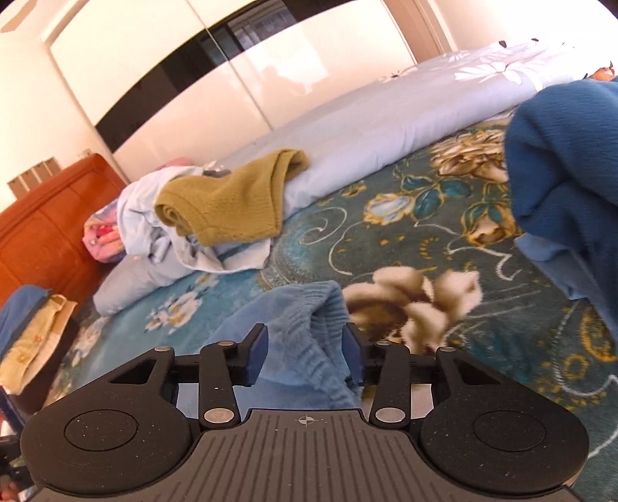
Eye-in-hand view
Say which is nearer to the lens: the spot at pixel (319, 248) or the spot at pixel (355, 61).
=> spot at pixel (319, 248)
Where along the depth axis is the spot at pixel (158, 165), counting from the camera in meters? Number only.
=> 1.7
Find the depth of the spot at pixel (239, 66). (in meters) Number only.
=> 1.4
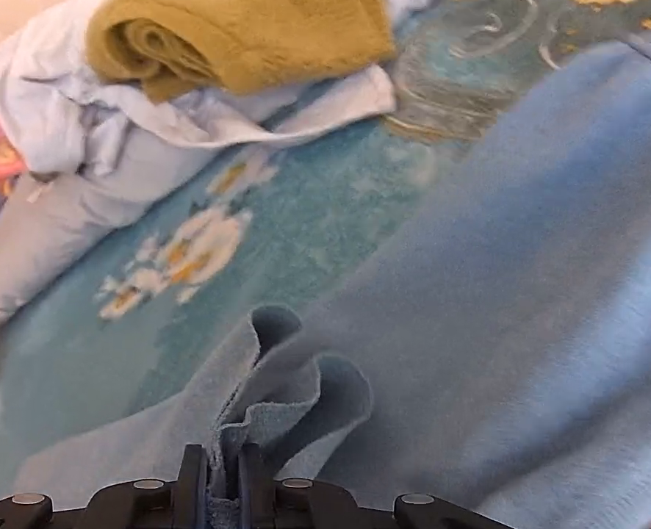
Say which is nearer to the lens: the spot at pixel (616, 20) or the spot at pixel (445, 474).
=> spot at pixel (445, 474)
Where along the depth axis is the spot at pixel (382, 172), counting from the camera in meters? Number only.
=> 0.3
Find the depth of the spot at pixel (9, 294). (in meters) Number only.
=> 0.5
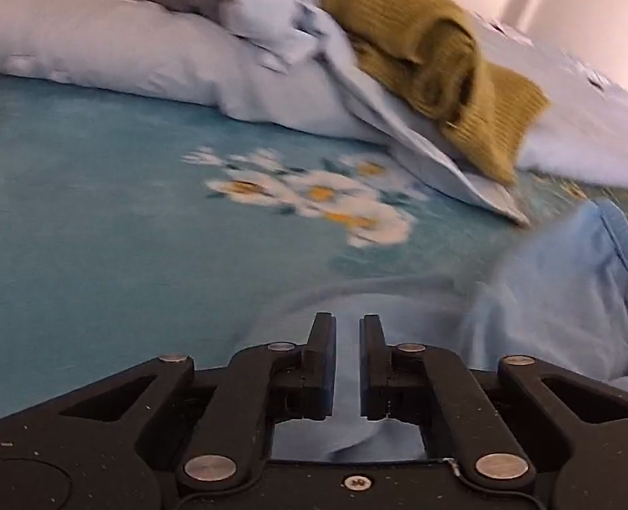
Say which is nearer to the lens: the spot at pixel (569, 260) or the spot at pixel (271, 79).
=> spot at pixel (569, 260)
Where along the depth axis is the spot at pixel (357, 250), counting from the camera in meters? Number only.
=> 0.4
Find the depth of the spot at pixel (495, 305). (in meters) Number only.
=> 0.3
